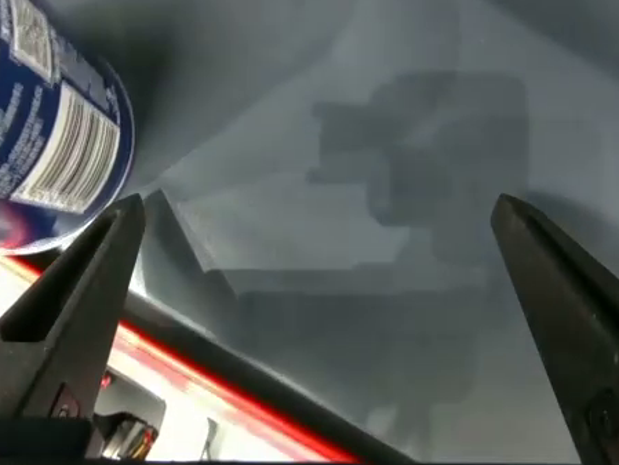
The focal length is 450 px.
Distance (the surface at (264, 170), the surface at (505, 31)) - 0.093 m.
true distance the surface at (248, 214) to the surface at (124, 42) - 0.068 m.
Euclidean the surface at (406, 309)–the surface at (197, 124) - 0.089 m.
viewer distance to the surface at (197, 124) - 0.142 m.
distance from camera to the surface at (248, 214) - 0.143 m.
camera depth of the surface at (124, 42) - 0.141 m.
